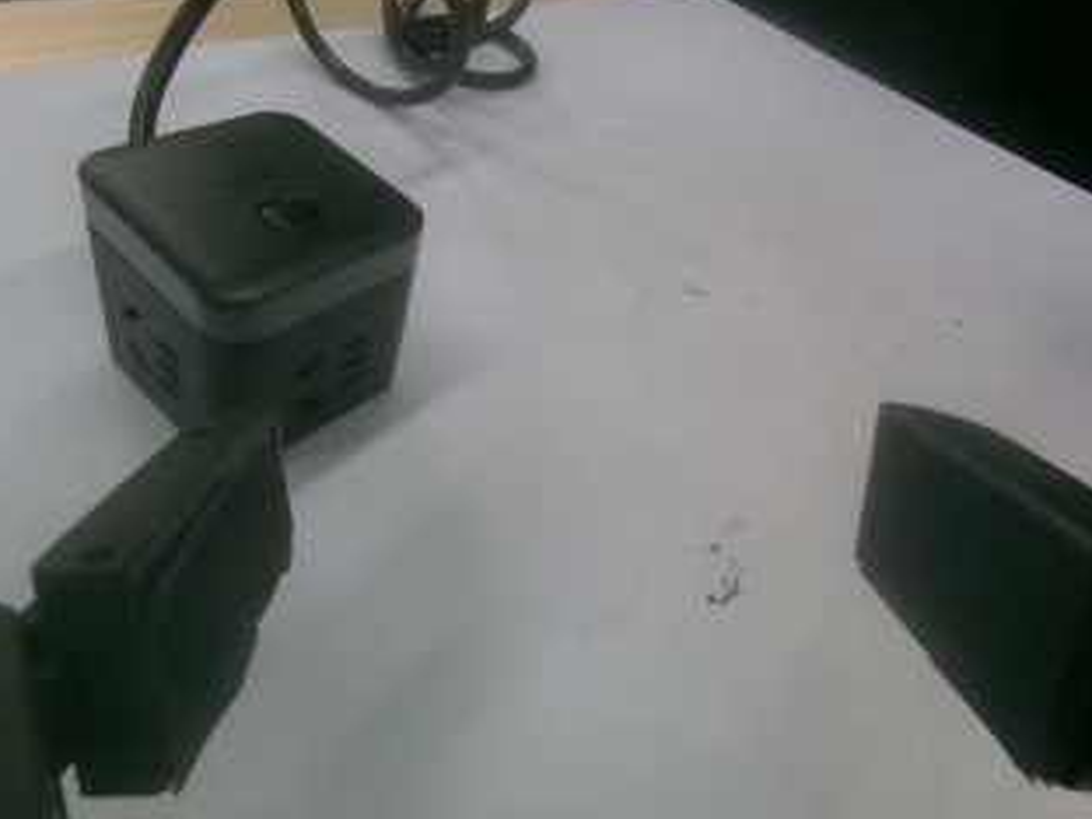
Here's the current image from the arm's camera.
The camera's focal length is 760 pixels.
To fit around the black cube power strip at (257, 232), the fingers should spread 7.8 centimeters.
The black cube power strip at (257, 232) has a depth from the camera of 16.0 centimeters.
